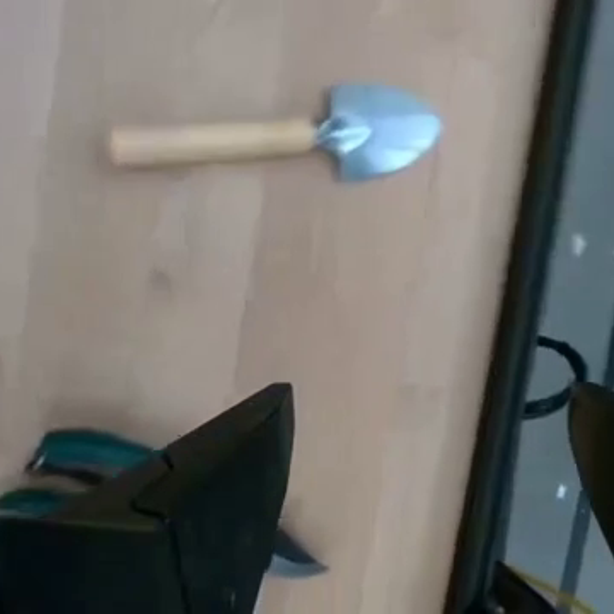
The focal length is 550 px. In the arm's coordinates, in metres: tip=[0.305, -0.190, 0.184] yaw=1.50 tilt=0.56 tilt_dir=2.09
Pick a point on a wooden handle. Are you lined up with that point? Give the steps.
Wooden handle: at (214, 142)
Going straight down, the gripper lands at: (223, 329)
Gap right in the image ≈ -0.005 m
Gap up in the image ≈ 0.090 m
Image right, in the arm's axes = (cos(yaw), sin(yaw)) = (cos(1.50), sin(1.50)) = (0.071, 0.997)
Image up, in the arm's axes = (-sin(yaw), cos(yaw)) = (-0.997, 0.071)
Move = gap right × image right + gap up × image up = -0.005 × (0.071, 0.997) + 0.090 × (-0.997, 0.071) = (-0.090, 0.001) m
Target = tip + move = (0.305, -0.190) + (-0.090, 0.001) = (0.215, -0.189) m
Distance to move = √((-0.090)² + 0.001²) = 0.090 m
Lined up (within 0.02 m)? 0.090 ≥ 0.02, so no
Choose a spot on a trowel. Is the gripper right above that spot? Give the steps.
Trowel: at (377, 130)
Going straight down, the gripper lands at: (223, 329)
Gap right in the image ≈ 0.081 m
Gap up in the image ≈ 0.104 m
Image right, in the arm's axes = (cos(yaw), sin(yaw)) = (cos(1.50), sin(1.50)) = (0.071, 0.997)
Image up, in the arm's axes = (-sin(yaw), cos(yaw)) = (-0.997, 0.071)
Move = gap right × image right + gap up × image up = 0.081 × (0.071, 0.997) + 0.104 × (-0.997, 0.071) = (-0.098, 0.088) m
Target = tip + move = (0.305, -0.190) + (-0.098, 0.088) = (0.207, -0.102) m
Distance to move = √((-0.098)² + 0.088²) = 0.132 m
Lined up (within 0.02 m)? 0.132 ≥ 0.02, so no
